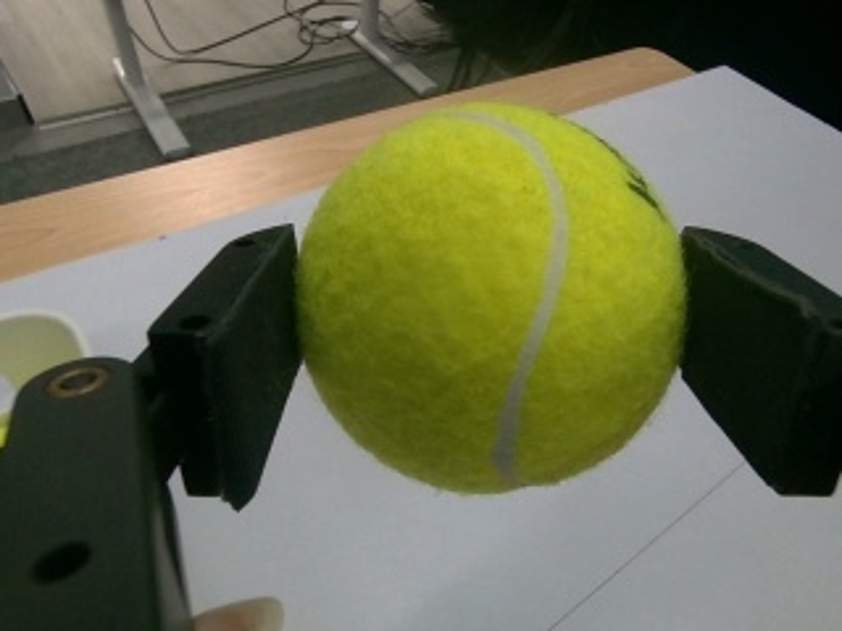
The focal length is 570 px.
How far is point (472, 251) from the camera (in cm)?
6.7
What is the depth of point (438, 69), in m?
2.009
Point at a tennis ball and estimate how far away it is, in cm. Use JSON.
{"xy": [490, 282], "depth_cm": 6.7}
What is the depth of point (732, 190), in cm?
46.5
